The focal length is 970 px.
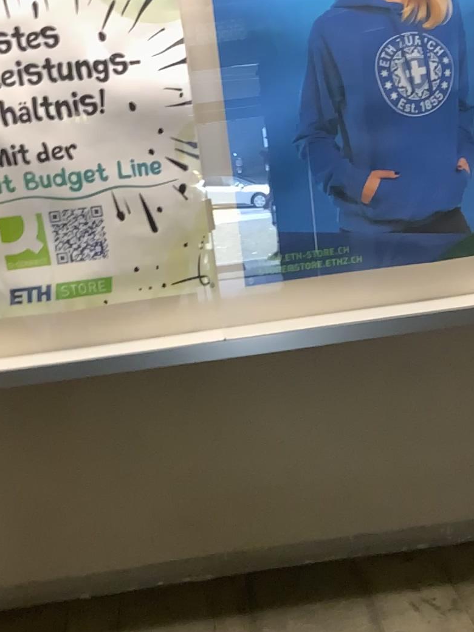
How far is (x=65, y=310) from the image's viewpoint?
266cm

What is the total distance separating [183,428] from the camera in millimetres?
2805

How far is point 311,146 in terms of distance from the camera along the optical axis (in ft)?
8.50

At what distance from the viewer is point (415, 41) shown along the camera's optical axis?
2.55 m

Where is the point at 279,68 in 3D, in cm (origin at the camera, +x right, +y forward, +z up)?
(11, 254, 63)

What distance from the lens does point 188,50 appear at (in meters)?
2.52

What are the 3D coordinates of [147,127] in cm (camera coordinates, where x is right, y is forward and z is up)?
(-23, 255, 48)

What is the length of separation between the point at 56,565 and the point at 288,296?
107cm

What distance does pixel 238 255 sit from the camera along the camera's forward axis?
8.70 ft

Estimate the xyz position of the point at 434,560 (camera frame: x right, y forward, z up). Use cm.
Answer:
(59, 286, -73)

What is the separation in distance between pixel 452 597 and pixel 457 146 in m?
1.23

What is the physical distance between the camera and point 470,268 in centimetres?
272

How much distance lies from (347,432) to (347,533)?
12.8 inches

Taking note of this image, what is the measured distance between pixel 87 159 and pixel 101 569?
3.97 feet

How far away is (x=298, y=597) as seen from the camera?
9.02 feet

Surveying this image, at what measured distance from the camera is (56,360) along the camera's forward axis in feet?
8.44
